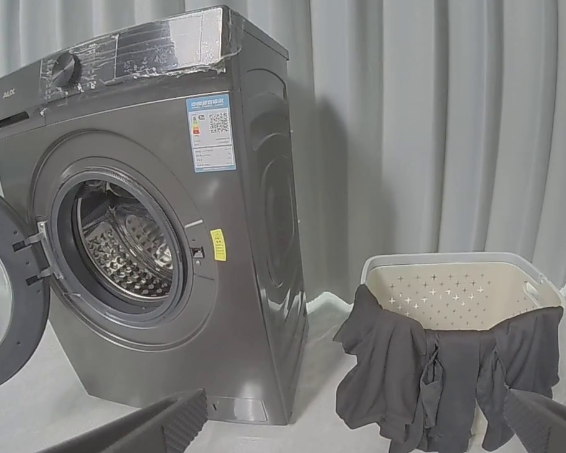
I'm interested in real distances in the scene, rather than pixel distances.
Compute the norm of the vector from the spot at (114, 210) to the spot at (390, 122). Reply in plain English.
The distance of the spot at (114, 210) from the spot at (390, 122) is about 871 millimetres.

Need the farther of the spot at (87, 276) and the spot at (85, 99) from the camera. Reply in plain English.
Between the spot at (87, 276) and the spot at (85, 99), the one lying at greater depth is the spot at (87, 276).

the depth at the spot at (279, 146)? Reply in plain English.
Along the camera's viewing axis, the spot at (279, 146) is 703 millimetres out.

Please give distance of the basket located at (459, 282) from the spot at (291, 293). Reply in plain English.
The direct distance between the basket located at (459, 282) and the spot at (291, 293) works out to 413 millimetres.

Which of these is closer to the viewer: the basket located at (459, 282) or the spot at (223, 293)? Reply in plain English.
Comparing the basket located at (459, 282) and the spot at (223, 293), the smaller distance from the camera belongs to the spot at (223, 293).

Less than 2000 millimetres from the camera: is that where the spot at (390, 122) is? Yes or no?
Yes

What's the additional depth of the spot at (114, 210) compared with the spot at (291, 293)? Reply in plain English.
The camera's distance to the spot at (114, 210) is greater than its distance to the spot at (291, 293) by 120 millimetres.

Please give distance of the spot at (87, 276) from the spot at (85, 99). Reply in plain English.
The direct distance between the spot at (87, 276) and the spot at (85, 99) works out to 389 millimetres.

